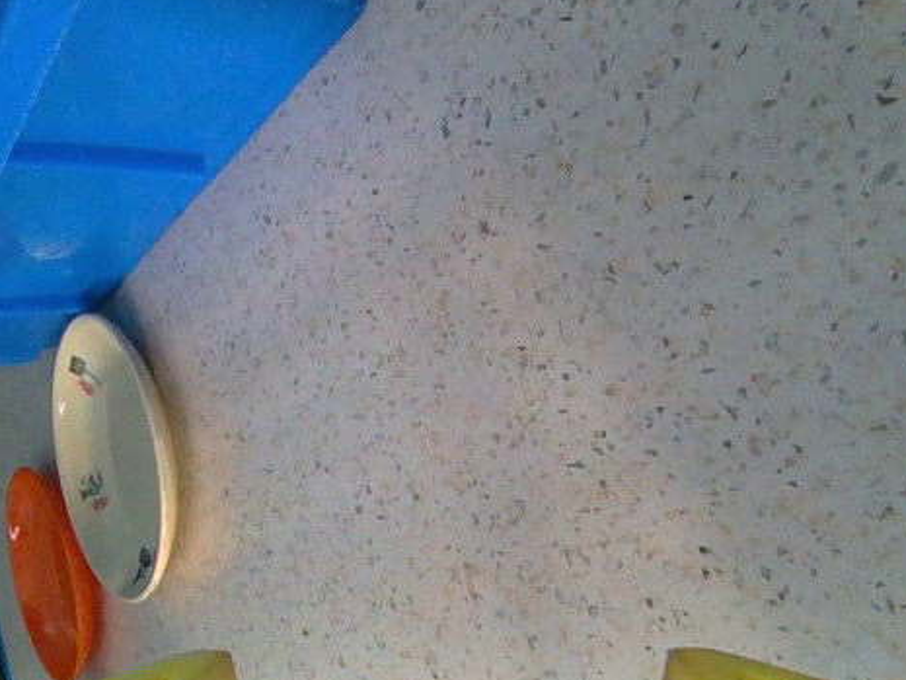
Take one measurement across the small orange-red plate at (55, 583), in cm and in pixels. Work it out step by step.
Real span ≈ 14.2 cm
Opposite edges: (18, 472), (83, 668)
Span in the image = √((83 − 18)² + (668 − 472)²) = 206 px
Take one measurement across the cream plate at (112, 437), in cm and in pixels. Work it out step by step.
Real span ≈ 14.7 cm
Opposite edges: (92, 316), (136, 601)
Span in the image = √((136 − 92)² + (601 − 316)²) = 288 px
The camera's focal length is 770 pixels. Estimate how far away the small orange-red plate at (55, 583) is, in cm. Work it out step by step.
Depth = focal length × real span / span in the image = 770 × 14.2 / 206 = 53.1 cm
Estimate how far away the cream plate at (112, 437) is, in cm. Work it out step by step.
Depth = focal length × real span / span in the image = 770 × 14.7 / 288 = 39.3 cm
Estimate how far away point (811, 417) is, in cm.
15.0
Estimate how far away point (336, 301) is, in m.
0.26
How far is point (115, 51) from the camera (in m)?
0.20
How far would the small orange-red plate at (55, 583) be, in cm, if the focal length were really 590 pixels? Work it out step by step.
Depth = focal length × real span / span in the image = 590 × 14.2 / 206 = 40.7 cm
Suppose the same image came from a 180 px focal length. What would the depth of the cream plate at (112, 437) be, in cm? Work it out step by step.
Depth = focal length × real span / span in the image = 180 × 14.7 / 288 = 9.2 cm
